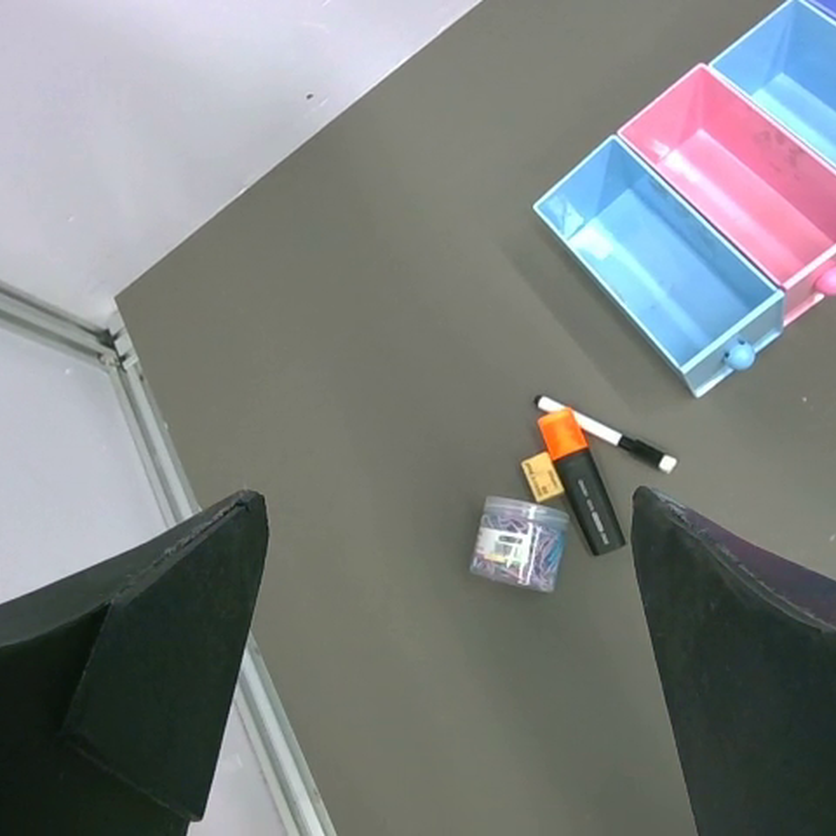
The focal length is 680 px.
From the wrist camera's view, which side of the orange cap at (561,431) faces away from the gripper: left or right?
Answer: right
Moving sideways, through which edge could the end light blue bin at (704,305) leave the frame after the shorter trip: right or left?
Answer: right
